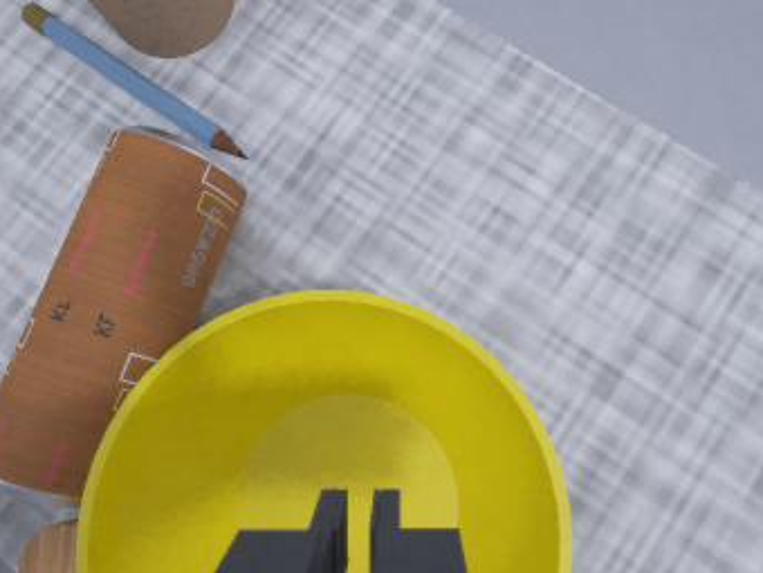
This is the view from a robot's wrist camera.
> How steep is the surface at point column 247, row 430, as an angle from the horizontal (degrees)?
52
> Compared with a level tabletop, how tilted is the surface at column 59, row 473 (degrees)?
35
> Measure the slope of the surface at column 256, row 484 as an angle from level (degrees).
0
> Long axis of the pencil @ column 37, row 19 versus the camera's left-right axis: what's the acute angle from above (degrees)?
36
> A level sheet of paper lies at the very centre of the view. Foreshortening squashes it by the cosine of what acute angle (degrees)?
15
